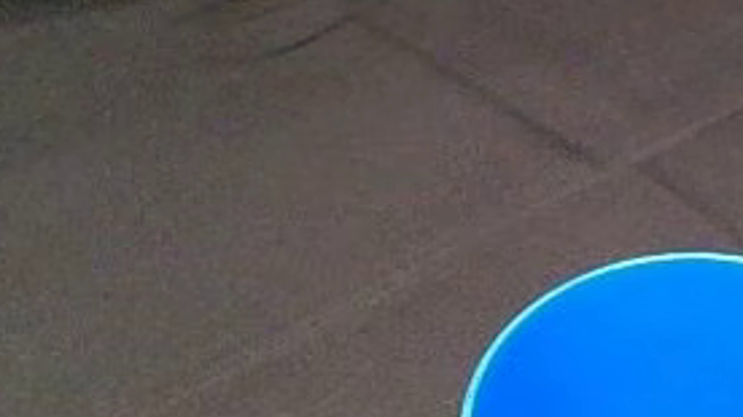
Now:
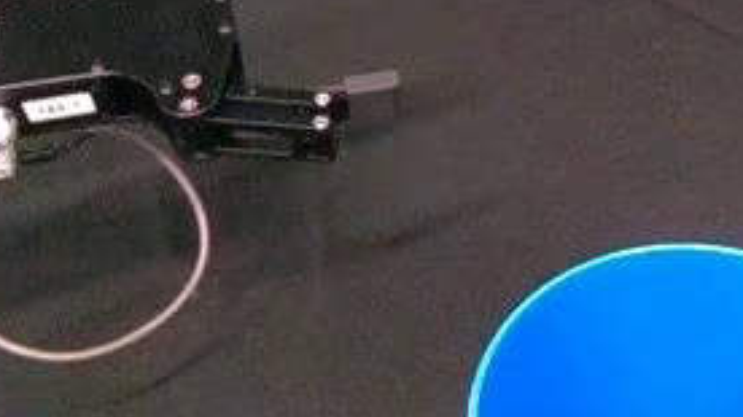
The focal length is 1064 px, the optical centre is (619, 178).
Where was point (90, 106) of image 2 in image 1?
out of view
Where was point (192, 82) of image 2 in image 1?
out of view
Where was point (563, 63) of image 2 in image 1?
out of view
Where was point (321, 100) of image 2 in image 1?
out of view
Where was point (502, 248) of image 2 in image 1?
out of view
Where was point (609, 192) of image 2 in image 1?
out of view
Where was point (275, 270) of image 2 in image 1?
out of view
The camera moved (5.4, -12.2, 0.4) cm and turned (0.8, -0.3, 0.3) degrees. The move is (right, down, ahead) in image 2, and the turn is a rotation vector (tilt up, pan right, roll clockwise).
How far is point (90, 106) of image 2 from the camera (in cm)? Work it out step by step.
Match in image 1: out of view, so can't triangulate
Depth ≈ 35.2 cm
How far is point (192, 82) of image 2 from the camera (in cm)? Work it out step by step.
Match in image 1: out of view, so can't triangulate
Depth ≈ 34.7 cm
